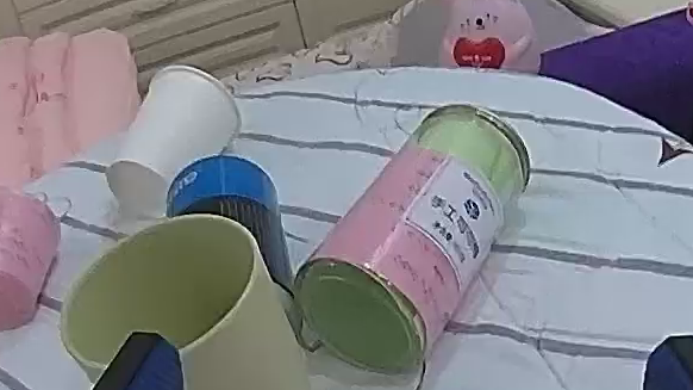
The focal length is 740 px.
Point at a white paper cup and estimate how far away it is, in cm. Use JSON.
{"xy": [187, 116], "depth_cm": 46.7}
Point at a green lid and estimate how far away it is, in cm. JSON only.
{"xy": [353, 309], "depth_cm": 30.8}
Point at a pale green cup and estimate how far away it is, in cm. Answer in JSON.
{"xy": [187, 283], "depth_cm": 28.2}
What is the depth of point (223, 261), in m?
0.274
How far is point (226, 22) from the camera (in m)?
2.047
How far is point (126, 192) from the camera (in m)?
0.452
